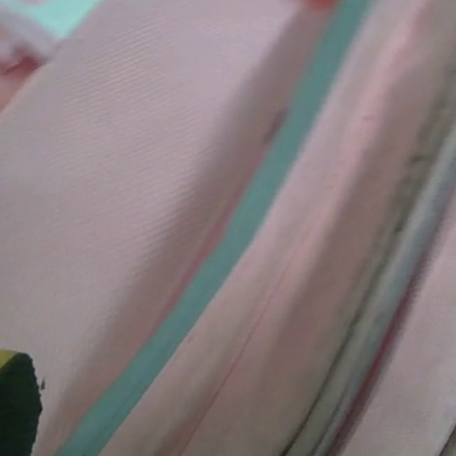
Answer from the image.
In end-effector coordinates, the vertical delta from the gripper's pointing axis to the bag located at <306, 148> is 0.007 meters up.
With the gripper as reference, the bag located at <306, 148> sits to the right.
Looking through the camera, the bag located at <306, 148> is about 0.158 meters away.
